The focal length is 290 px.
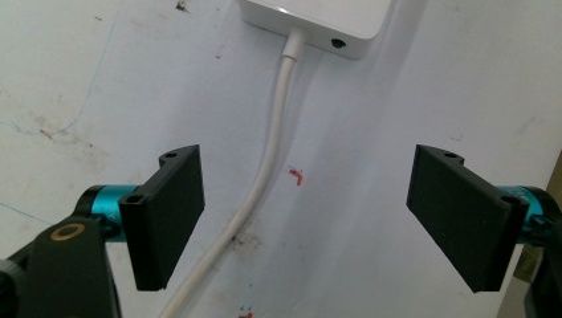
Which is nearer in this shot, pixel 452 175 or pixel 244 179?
pixel 452 175

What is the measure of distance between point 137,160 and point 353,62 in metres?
0.156

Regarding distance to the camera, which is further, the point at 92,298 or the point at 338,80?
the point at 338,80

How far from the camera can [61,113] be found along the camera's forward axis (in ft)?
0.643

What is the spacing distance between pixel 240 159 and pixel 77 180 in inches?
4.48

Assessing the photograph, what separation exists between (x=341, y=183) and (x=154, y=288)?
131 mm

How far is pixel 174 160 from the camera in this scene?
0.306 ft

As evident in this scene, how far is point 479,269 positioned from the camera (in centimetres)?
7.4

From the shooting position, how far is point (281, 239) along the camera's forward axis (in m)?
0.186

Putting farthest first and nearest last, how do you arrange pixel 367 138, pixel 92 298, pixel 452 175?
pixel 367 138 > pixel 452 175 > pixel 92 298

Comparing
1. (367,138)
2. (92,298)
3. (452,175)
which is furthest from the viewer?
(367,138)

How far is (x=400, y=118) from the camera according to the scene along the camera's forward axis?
181 mm

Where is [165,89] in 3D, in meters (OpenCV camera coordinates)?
(-0.077, -0.047, 0.191)

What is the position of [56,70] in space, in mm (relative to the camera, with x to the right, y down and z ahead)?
(-155, -61, 197)

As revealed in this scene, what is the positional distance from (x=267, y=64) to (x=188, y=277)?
14.8 centimetres

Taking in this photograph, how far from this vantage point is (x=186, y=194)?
0.306 ft

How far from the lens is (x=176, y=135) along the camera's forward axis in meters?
0.191

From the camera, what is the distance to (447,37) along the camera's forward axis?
0.590ft

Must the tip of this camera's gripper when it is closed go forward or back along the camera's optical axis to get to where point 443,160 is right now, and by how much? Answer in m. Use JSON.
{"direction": "back", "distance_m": 0.020}

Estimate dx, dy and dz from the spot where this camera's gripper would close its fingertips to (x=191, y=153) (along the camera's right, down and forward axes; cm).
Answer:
(-4.1, -0.4, -1.2)

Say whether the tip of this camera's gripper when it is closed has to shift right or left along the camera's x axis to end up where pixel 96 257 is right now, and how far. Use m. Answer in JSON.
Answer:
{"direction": "left", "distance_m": 0.047}

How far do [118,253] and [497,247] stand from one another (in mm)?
208

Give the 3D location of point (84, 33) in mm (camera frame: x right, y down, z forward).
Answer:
(-135, -86, 195)

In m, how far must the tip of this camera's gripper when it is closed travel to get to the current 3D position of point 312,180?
0.075

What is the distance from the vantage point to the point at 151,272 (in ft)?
0.242

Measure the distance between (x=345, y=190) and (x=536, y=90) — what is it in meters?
0.132

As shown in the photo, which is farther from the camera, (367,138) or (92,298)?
(367,138)
